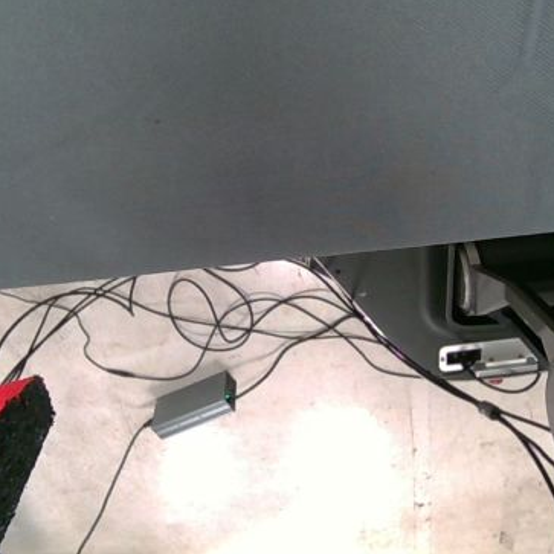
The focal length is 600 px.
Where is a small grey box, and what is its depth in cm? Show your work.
Pixel: (203, 400)
Endpoints: (153, 420), (236, 388)
Apparent span = sqrt((236 - 153)**2 + (420 - 388)**2) = 89 px
Real span ~ 23.1 cm
Depth = focal length * real span / apparent span = 600 * 23.1 / 89 = 155.7 cm
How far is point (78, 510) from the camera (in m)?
1.861
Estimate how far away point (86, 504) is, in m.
1.845
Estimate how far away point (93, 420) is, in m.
1.623
